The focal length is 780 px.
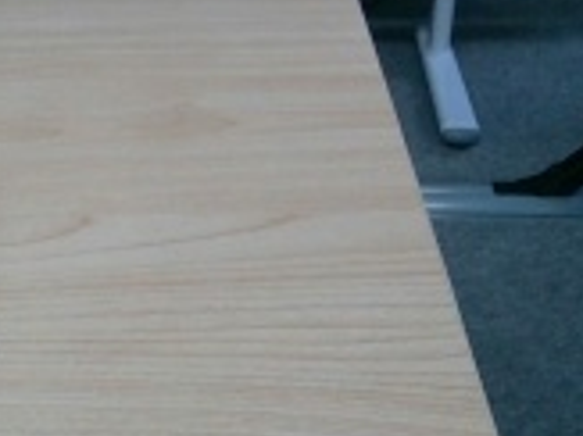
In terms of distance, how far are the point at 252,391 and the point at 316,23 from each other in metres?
0.239

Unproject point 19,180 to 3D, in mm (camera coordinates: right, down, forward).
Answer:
(-96, -13, 266)

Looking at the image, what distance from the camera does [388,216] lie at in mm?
255

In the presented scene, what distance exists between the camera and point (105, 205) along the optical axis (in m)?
0.255

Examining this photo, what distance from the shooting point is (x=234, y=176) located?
0.272m

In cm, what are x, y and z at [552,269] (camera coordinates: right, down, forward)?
(41.2, 8.2, 128.3)

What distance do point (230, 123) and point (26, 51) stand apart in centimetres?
12.3

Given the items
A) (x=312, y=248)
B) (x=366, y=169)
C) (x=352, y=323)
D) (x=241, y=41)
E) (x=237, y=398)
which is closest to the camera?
(x=237, y=398)

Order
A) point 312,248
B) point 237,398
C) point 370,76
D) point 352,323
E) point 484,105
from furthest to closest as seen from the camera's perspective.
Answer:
point 484,105
point 370,76
point 312,248
point 352,323
point 237,398

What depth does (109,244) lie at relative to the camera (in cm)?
23.8

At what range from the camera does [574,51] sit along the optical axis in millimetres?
1990

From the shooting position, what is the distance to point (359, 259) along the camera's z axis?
0.778 feet

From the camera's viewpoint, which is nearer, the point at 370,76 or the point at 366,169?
the point at 366,169

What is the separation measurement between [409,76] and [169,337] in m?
1.819

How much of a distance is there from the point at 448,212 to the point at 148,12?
108.8 cm

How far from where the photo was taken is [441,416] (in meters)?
0.189

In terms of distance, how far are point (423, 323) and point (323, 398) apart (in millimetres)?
39

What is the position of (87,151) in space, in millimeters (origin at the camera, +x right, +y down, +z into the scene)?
(-76, -25, 283)

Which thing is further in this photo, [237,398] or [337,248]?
[337,248]

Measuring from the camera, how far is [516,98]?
1.790 metres

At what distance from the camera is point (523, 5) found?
2.247m

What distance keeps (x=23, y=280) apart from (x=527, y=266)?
45.93 inches

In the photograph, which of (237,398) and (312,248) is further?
(312,248)
